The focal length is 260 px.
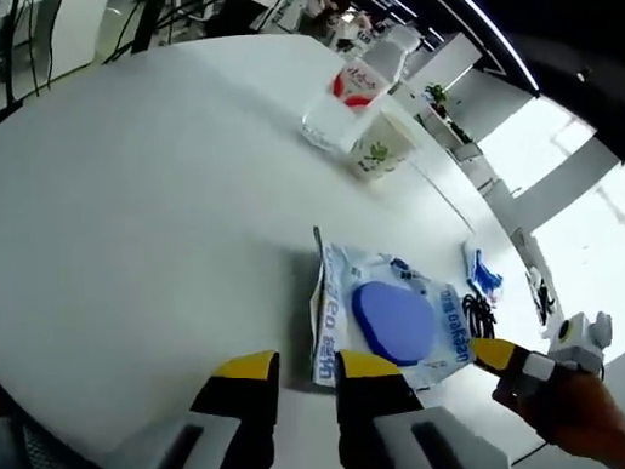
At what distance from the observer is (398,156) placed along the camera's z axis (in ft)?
0.899

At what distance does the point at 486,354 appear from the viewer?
0.178 metres

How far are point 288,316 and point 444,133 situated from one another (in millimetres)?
3874

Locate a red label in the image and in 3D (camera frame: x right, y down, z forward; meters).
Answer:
(354,95), at (0.044, -0.144, 0.235)

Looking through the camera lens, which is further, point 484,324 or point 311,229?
point 484,324

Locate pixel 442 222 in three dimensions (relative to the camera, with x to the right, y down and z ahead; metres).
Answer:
(0.241, -0.023, 0.433)

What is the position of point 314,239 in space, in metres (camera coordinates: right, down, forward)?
(0.002, 0.004, 0.212)

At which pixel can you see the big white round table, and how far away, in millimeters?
(130, 194), 135 millimeters

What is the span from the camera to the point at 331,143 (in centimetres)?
29.6

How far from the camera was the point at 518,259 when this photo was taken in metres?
1.069

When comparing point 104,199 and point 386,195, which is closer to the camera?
point 104,199

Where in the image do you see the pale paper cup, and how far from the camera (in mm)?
[385,146], 269 mm

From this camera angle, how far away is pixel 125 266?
11.4 centimetres

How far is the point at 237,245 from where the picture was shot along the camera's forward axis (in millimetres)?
166

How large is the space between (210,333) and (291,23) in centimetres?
518.2

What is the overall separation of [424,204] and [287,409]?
0.391 meters

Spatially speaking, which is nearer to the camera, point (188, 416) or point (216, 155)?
point (188, 416)

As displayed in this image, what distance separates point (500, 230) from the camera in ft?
3.232

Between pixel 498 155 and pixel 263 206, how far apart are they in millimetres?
4377

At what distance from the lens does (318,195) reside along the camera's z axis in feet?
0.808
